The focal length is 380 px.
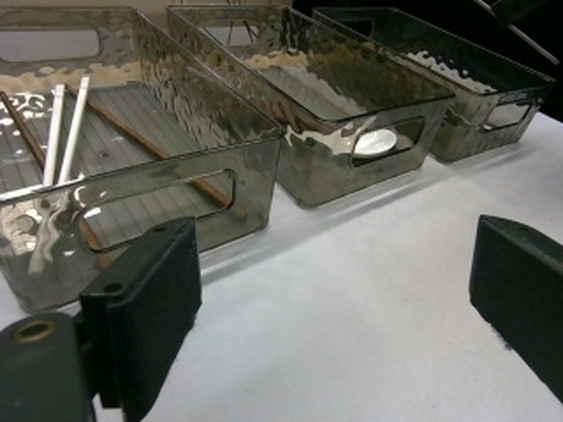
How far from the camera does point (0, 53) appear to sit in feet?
1.12

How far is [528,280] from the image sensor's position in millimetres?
77

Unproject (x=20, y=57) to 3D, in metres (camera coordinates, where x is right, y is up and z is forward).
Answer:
(-0.232, 0.137, 0.351)

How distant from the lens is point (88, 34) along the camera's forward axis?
367 millimetres

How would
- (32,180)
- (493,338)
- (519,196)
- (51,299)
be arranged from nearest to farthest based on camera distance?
(51,299), (493,338), (32,180), (519,196)

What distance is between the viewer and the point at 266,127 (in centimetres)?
23.8

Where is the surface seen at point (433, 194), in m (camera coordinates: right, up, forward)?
(0.137, 0.015, 0.335)

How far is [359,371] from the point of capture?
0.20m

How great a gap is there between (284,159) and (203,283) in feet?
0.37

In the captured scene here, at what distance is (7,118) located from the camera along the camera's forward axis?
0.33 metres

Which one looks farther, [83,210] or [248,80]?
[248,80]

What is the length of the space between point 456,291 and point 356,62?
0.909ft

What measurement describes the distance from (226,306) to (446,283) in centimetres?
14.8

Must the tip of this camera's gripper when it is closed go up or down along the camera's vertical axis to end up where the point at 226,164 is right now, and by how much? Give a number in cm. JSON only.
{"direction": "up", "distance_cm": 3.2}

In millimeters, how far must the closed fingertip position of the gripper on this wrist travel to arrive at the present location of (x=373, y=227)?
185

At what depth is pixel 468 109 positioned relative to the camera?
0.34 metres

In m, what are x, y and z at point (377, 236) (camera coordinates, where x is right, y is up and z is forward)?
(0.072, -0.019, 0.281)

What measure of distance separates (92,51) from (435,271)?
1.213 ft

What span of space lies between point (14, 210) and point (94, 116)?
21.7 cm

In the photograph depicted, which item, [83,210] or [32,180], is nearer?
[83,210]

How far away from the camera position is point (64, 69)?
1.224ft

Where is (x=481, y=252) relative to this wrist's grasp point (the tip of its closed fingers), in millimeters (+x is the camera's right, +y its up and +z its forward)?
(33, -4, -18)

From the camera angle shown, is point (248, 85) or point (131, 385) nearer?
point (131, 385)

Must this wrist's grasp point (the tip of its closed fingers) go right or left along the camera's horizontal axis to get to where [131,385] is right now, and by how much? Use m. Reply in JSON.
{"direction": "left", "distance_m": 0.042}

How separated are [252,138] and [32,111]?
0.723 ft

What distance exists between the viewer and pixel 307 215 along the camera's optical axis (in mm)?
290

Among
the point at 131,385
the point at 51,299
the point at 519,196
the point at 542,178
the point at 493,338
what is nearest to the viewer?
the point at 131,385
